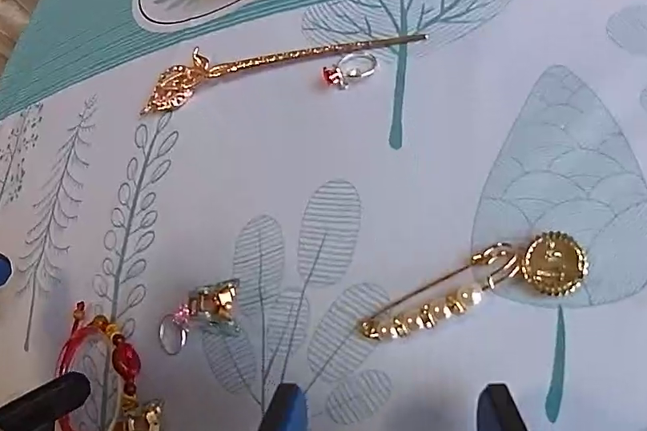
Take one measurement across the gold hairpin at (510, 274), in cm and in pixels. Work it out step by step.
Physical span: about 6.5 cm
Edges: (384, 306), (586, 255)
Apparent span = sqrt((586 - 384)^2 + (306 - 255)^2) = 208 px
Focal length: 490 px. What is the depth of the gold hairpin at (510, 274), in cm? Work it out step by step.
Depth = focal length * physical span / apparent span = 490 * 6.5 / 208 = 15.3 cm
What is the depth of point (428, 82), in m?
0.17
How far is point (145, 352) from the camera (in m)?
0.19
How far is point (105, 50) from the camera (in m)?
0.28
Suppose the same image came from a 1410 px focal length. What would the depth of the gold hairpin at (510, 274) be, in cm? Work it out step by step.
Depth = focal length * physical span / apparent span = 1410 * 6.5 / 208 = 44.1 cm
